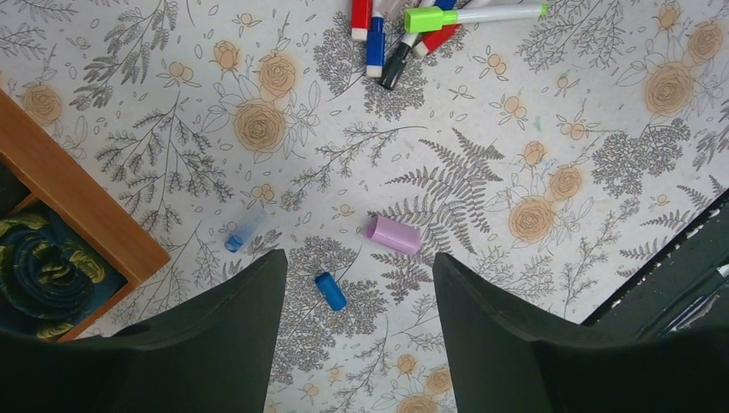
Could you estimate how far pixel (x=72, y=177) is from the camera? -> 27.2 centimeters.
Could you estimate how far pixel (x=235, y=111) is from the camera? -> 28.1 centimeters.
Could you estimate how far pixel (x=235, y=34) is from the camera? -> 26.8 centimeters.
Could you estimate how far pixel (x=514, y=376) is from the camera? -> 6.9 centimeters.
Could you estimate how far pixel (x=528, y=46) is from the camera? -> 28.0 centimeters.
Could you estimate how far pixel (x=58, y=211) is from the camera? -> 24.5 centimeters.
